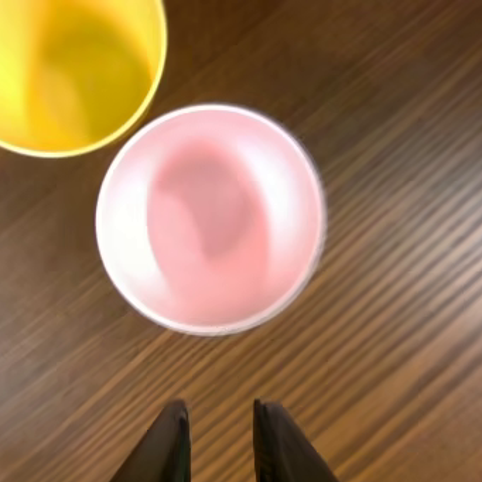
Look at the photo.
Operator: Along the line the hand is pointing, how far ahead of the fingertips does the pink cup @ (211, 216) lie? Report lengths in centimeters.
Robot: roughly 15.0 cm
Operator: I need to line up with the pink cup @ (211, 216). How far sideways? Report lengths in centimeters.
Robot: 1.2 cm to the left
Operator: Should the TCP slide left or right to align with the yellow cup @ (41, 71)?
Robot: left
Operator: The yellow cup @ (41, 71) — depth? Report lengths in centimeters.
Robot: roughly 21.5 cm
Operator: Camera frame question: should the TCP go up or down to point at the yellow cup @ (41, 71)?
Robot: up
